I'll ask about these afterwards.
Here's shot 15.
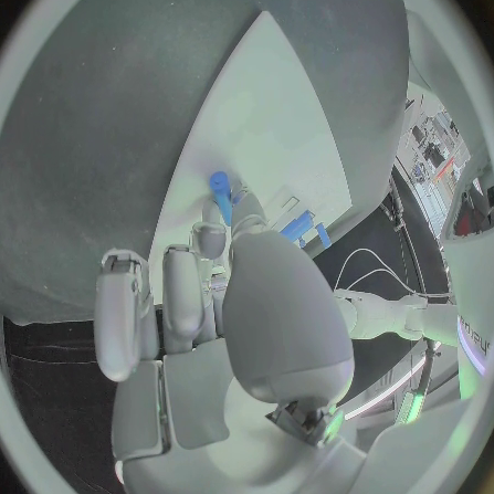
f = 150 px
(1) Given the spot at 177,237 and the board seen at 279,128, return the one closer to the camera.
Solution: the board seen at 279,128
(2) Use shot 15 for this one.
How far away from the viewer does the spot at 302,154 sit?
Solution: 0.128 m
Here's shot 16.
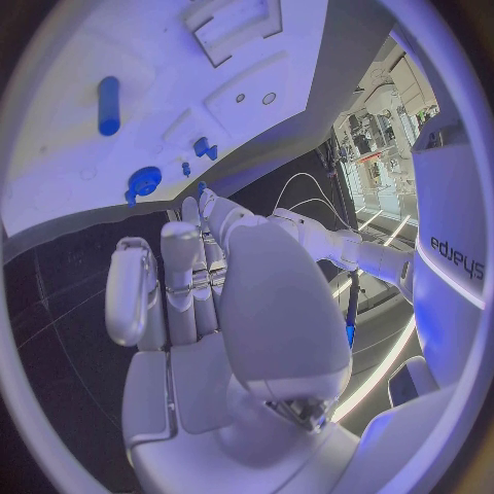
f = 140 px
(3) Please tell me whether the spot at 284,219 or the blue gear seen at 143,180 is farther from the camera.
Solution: the spot at 284,219
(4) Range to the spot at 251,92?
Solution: 0.143 m
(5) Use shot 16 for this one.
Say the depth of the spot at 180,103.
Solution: 0.117 m
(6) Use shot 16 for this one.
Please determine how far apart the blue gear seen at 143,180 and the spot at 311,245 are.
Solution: 0.384 m
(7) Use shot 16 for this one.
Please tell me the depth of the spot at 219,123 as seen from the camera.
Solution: 0.181 m
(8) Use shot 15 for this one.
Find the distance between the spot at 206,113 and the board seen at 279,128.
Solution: 0.056 m
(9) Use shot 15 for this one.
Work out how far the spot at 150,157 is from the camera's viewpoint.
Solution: 0.077 m
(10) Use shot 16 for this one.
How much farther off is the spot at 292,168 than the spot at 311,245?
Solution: 0.318 m
